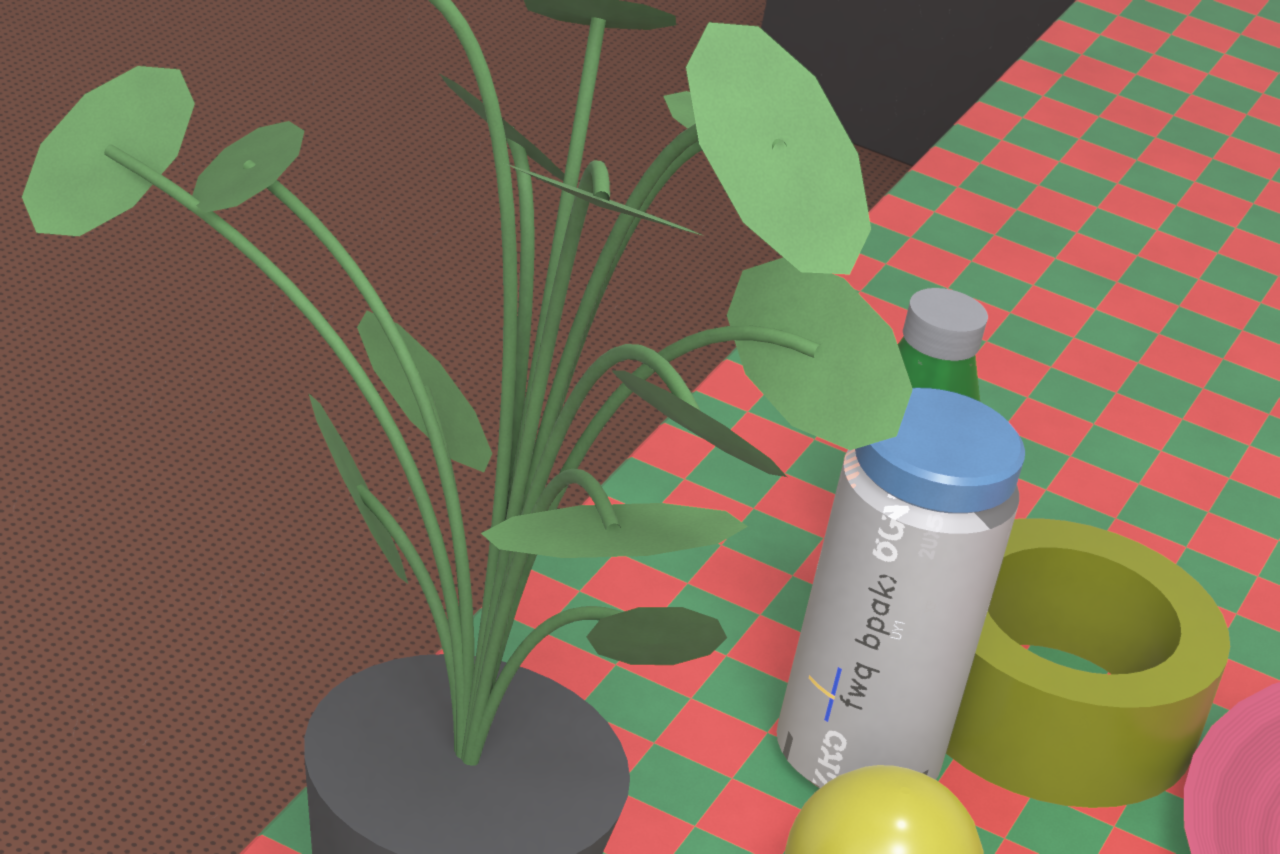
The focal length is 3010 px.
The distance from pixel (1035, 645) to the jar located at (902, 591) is 17 cm.
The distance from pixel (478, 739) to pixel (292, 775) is 128 cm.
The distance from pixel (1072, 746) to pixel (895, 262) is 38 cm.
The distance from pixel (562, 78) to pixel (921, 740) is 213 cm.
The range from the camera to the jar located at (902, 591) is 103 cm.
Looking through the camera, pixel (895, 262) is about 141 cm away.
